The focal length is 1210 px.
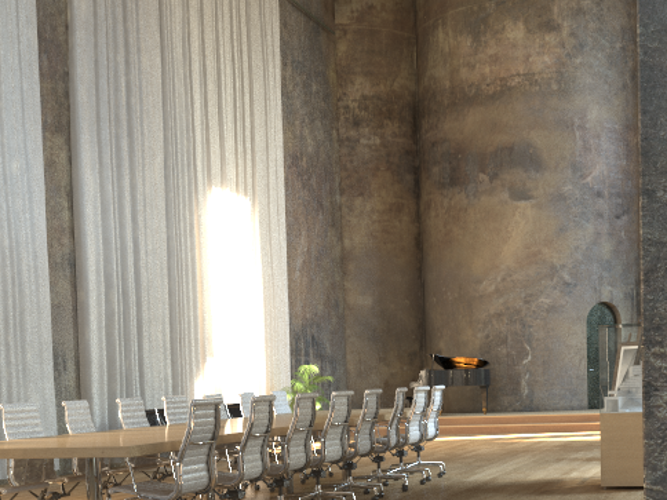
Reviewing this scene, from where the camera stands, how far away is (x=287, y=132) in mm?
24818

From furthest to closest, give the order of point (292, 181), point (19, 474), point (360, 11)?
point (360, 11) → point (292, 181) → point (19, 474)

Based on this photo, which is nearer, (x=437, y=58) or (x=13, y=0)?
(x=13, y=0)

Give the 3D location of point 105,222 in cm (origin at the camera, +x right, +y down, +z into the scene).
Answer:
(-317, -37, 1713)

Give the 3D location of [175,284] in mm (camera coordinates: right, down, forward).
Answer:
(-2445, 538, 18929)

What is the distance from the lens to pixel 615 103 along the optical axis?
26.8 m

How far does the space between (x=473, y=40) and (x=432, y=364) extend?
23.0 feet

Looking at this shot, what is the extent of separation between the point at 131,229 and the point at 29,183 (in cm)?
271

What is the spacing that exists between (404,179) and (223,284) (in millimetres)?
8752

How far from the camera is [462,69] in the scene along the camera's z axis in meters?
27.2

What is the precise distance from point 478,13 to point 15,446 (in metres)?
21.1

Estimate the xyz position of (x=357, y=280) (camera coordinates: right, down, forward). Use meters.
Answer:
(0.54, 0.70, 27.69)

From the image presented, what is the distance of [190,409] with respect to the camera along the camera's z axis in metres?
7.40

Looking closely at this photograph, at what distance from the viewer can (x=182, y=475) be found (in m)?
7.35

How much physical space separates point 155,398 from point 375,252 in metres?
10.7

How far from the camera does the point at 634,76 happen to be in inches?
1075

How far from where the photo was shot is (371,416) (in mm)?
11117

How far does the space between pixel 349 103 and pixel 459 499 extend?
59.6 feet

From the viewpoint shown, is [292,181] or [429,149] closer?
[292,181]

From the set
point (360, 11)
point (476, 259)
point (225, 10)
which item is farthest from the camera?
point (360, 11)

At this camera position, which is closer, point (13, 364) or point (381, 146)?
point (13, 364)

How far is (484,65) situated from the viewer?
26.9m

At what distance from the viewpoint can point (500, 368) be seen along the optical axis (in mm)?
26084
